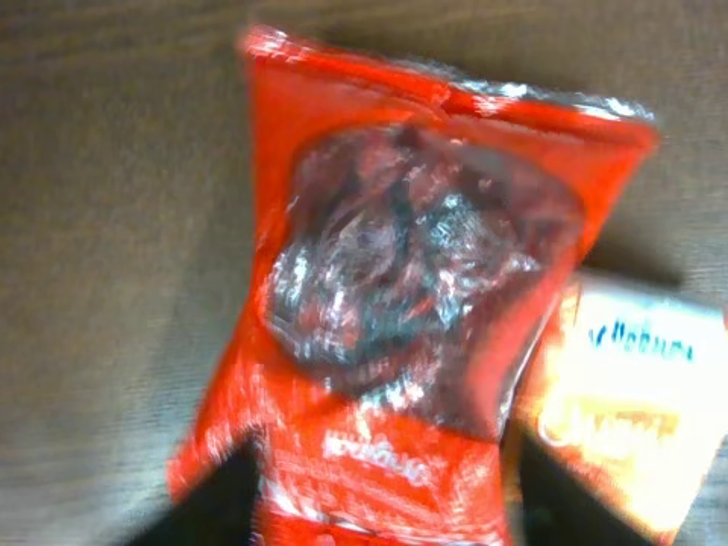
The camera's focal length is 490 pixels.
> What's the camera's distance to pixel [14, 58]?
approx. 0.177 meters
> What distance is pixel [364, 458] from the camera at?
approx. 0.143 meters
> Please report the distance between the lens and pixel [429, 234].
approx. 0.130 meters
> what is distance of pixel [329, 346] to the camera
approx. 0.140 meters
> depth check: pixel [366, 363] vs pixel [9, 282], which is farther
pixel [9, 282]
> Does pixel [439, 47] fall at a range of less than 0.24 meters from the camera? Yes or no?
yes
